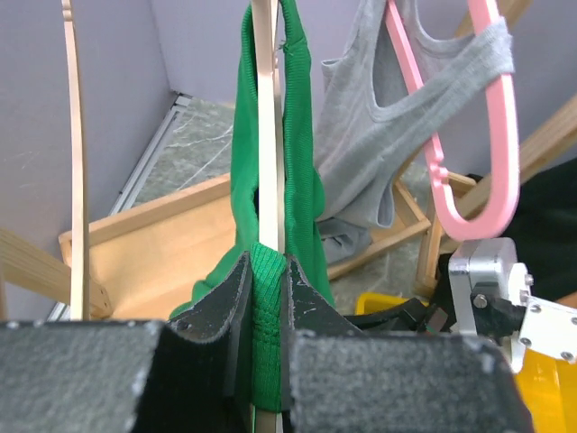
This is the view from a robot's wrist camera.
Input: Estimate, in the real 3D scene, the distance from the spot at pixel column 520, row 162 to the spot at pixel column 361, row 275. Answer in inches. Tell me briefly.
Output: Close to 11.7 inches.
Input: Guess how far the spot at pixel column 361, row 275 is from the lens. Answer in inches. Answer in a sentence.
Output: I'd estimate 24.3 inches.
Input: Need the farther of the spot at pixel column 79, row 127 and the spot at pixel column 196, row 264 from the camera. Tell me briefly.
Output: Probably the spot at pixel column 196, row 264.
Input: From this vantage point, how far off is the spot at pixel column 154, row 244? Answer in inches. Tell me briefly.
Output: 23.6 inches.
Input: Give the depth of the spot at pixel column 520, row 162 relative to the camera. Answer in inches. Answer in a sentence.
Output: The camera is 17.0 inches from the spot at pixel column 520, row 162.
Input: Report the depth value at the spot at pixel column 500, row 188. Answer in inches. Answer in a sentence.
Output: I'd say 8.4 inches.
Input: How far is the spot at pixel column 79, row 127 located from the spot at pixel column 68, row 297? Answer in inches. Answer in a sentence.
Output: It comes to 10.1 inches.
